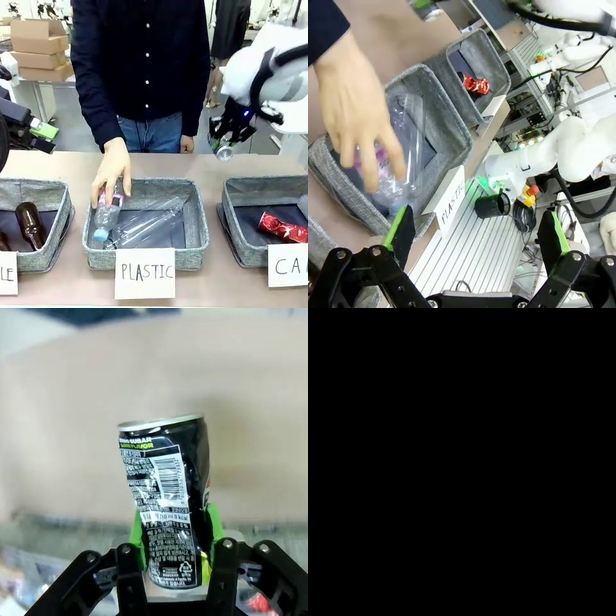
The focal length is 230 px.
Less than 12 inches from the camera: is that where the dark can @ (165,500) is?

Yes

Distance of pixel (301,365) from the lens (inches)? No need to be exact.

9 inches

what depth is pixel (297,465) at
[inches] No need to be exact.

10 inches

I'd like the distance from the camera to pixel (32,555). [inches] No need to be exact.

12 inches

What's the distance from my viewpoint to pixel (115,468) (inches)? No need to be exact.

13 inches

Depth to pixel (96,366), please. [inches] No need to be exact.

11 inches

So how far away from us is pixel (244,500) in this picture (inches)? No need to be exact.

11 inches

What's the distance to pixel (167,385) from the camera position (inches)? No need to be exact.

11 inches

